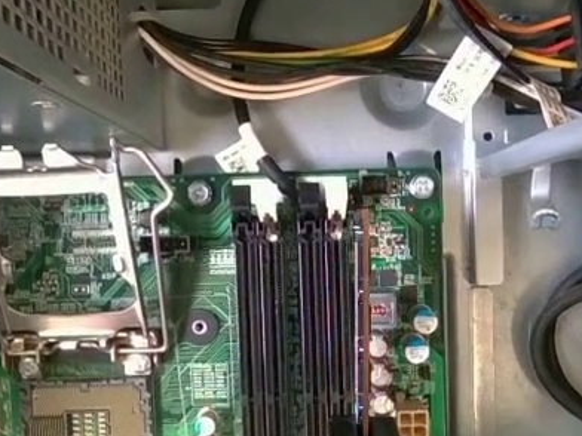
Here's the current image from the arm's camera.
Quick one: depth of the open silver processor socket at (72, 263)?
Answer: approximately 19 cm
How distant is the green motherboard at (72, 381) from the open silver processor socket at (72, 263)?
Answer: approximately 4 cm
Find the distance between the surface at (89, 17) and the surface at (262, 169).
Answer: approximately 7 cm
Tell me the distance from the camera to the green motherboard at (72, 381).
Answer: approximately 19 cm
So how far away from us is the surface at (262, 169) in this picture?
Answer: approximately 19 cm
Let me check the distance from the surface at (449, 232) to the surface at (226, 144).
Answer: approximately 8 cm
